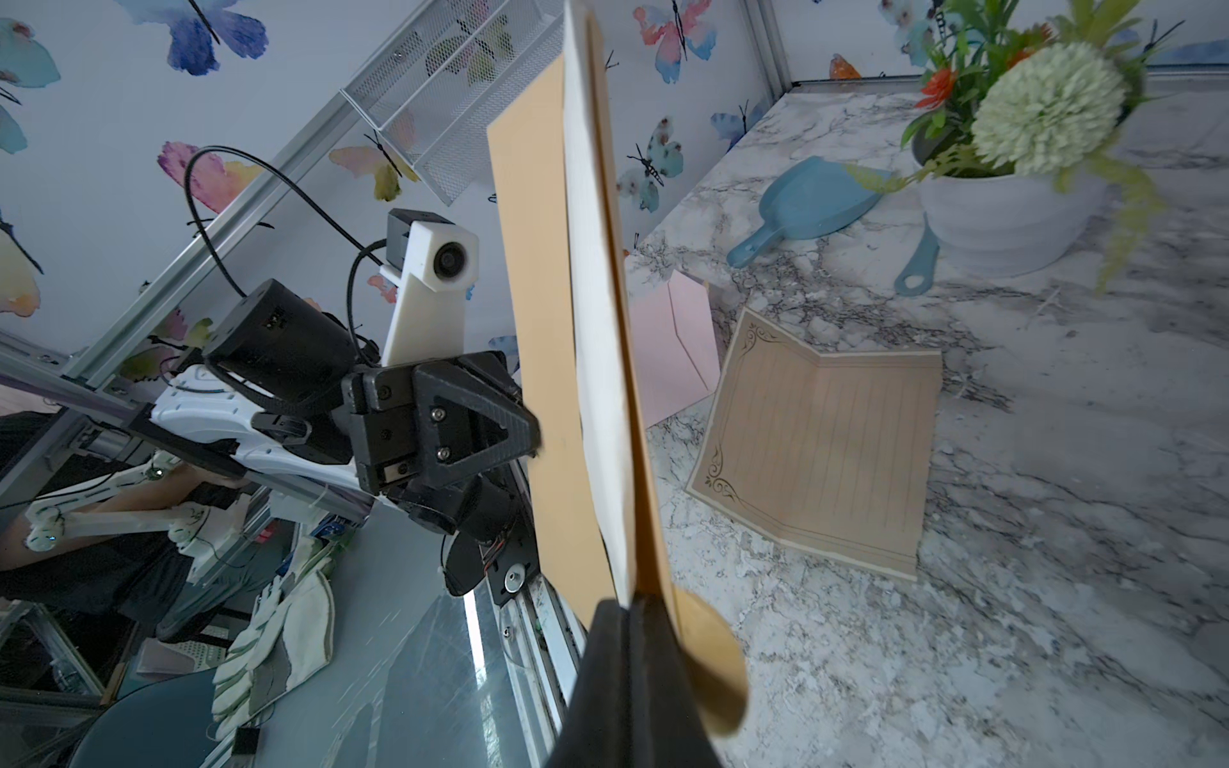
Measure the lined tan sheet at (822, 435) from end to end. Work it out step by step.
Physical size ≈ 18.1 cm
Edges: (797, 548), (841, 353)
Size in the image = √((841 − 797)² + (548 − 353)²) = 200 px
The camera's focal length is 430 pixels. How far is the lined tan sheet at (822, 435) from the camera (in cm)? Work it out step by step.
Depth = focal length × physical size / size in the image = 430 × 18.1 / 200 = 38.9 cm
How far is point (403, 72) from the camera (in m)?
0.517
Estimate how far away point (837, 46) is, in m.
0.653
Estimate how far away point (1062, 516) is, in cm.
27.6
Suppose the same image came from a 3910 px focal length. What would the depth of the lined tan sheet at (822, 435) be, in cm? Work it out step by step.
Depth = focal length × physical size / size in the image = 3910 × 18.1 / 200 = 353.9 cm
